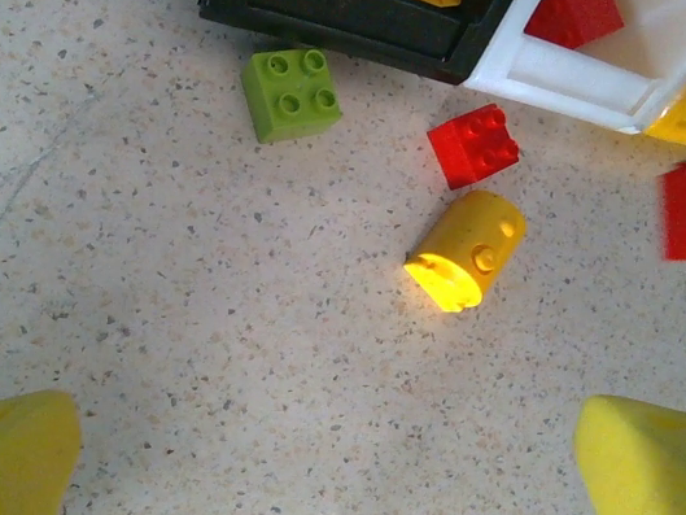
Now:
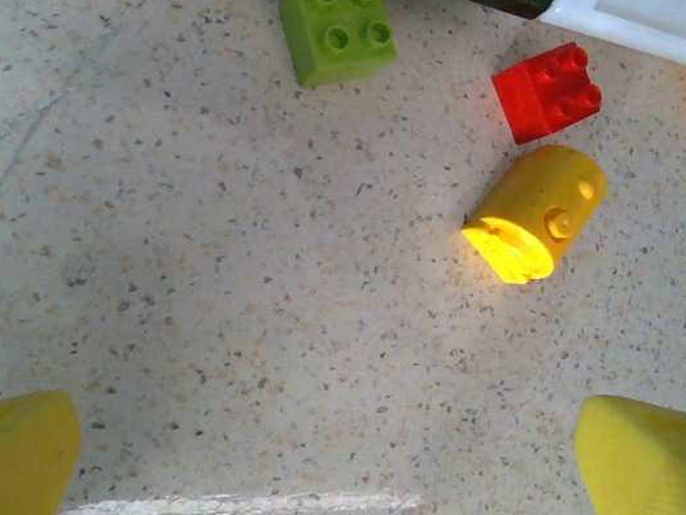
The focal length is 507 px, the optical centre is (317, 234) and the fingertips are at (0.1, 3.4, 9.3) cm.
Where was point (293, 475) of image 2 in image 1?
[256, 489]
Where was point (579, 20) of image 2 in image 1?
[495, 86]
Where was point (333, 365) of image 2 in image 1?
[291, 387]
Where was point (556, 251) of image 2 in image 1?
[483, 282]
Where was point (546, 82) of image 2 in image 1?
[471, 137]
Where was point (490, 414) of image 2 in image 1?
[434, 430]
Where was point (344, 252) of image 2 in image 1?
[299, 286]
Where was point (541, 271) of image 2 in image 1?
[472, 300]
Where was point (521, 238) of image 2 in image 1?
[453, 271]
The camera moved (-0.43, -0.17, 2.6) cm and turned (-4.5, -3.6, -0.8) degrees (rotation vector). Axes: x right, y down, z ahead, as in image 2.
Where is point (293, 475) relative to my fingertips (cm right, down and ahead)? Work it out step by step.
Match in image 1: (256, 489)
Lens distortion: small
Corrected for the turn = (256, 489) rotated by (4.5, 3.6, 0.8) degrees = (287, 439)
Parallax in y = 439 - 475 = -36 px
Pixels from centre = 439 - 234 = 205 px
Depth = (focal length × move down - pixels from centre × move ahead) / parallax = (507 × (-0.17) - 205 × 2.6) / (-36) = (-86.19 - 533) / (-36) = -619.19 / (-36) = 17.2 cm
Right of the camera = (x - centre x) × depth / focal length = (293 - 317) × 17.2 / 507 = -0.8 cm
Down from the camera = (y - centre y) × depth / focal length = (475 - 234) × 17.2 / 507 = 8.2 cm
From the fingertips = (right, down, depth) - fingertips = (-0.8, 8.2, 17.2) - (0.1, 3.4, 9.3) = (-0.9, 4.8, 7.9) cm
Is that point where the fingertips would close? no
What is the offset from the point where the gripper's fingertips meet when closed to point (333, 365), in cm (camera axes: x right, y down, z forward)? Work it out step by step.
Match in image 1: (291, 387)
Lens distortion: small
Corrected for the turn = (291, 387) rotated by (4.5, 3.6, 0.8) degrees = (321, 344)
Parallax in y = 344 - 365 = -21 px
Pixels from centre = 344 - 234 = 110 px
Depth = (focal length × move down - pixels from centre × move ahead) / parallax = (507 × (-0.17) - 110 × 2.6) / (-21) = (-86.19 - 286) / (-21) = -372.19 / (-21) = 17.7 cm
Right of the camera = (x - centre x) × depth / focal length = (333 - 317) × 17.7 / 507 = 0.6 cm
Down from the camera = (y - centre y) × depth / focal length = (365 - 234) × 17.7 / 507 = 4.6 cm
From the fingertips = (right, down, depth) - fingertips = (0.6, 4.6, 17.7) - (0.1, 3.4, 9.3) = (0.5, 1.2, 8.4) cm
Is that point where the fingertips would close? no
